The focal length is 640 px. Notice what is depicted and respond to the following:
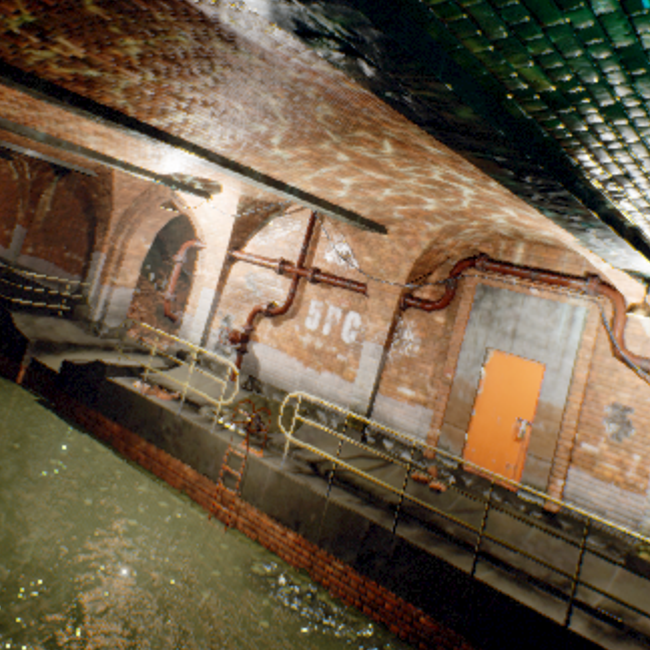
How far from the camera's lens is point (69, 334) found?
58.6 feet

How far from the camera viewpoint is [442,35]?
2.79 m

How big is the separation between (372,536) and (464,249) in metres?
5.22

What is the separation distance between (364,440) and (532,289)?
14.1 feet

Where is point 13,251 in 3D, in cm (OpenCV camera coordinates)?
(-1050, -261, 2188)

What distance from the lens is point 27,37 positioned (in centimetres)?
546

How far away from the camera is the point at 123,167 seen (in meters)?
12.8

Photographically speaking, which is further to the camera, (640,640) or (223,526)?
(223,526)

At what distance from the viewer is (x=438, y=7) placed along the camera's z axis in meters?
2.56

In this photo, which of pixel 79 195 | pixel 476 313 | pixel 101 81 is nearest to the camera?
pixel 101 81

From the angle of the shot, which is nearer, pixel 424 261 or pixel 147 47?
pixel 147 47

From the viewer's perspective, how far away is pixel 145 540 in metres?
13.0

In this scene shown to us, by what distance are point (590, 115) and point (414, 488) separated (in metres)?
8.83

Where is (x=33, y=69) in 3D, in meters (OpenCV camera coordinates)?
(-2.92, -2.56, 6.14)

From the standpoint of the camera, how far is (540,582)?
932 cm

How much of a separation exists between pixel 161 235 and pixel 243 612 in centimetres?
1701

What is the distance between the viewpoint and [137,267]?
1892cm

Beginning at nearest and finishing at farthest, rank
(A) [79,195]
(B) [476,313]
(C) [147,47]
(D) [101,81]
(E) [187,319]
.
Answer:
(C) [147,47] < (D) [101,81] < (B) [476,313] < (E) [187,319] < (A) [79,195]

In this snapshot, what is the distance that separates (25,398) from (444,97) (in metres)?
15.8

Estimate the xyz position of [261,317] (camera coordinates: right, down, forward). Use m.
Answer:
(-1.43, -0.27, 14.93)

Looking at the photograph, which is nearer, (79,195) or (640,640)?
(640,640)

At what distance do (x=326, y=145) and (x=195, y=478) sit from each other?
728 centimetres

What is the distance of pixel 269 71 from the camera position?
5087 millimetres
